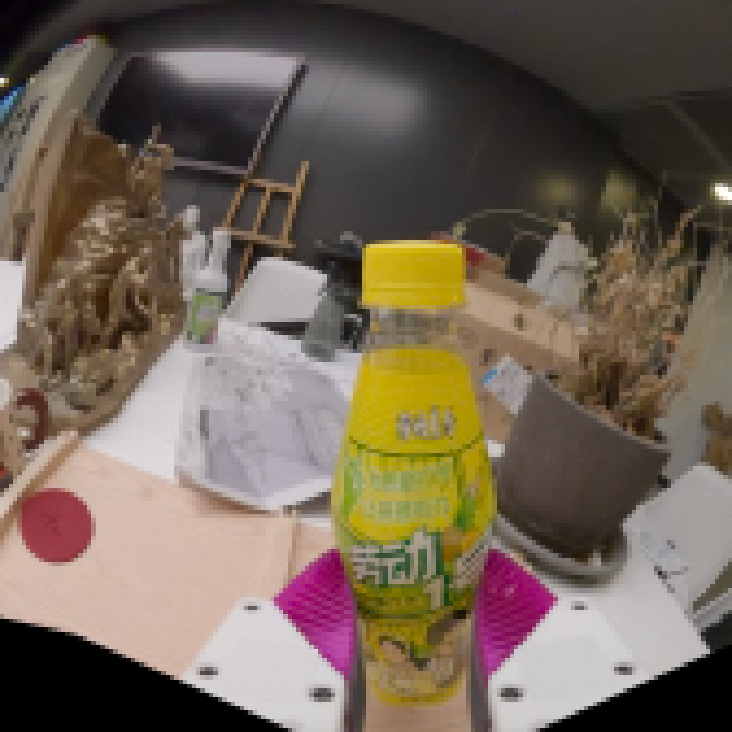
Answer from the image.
the point at (420, 193) range from camera	223 centimeters
camera range gap the point at (228, 154) over the point at (172, 437)	152 centimeters
range to the point at (616, 172)	241 centimeters
straight-line distance the point at (228, 154) to the point at (616, 172)	299 centimeters
the point at (355, 145) distance from lens	210 centimeters
